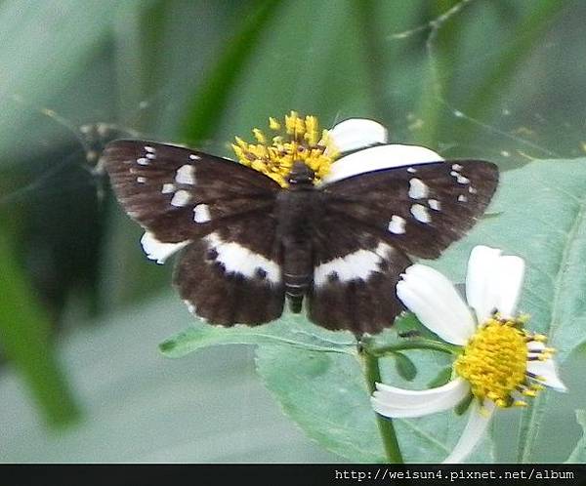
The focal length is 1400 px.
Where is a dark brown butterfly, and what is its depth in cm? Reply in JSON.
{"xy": [299, 219], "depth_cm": 13.9}
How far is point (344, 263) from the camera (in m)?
0.136
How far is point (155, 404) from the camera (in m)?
0.159
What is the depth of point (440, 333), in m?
0.129
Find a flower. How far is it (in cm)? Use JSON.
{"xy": [316, 155], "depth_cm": 14.8}
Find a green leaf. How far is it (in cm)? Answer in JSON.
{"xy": [349, 408], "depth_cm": 13.4}
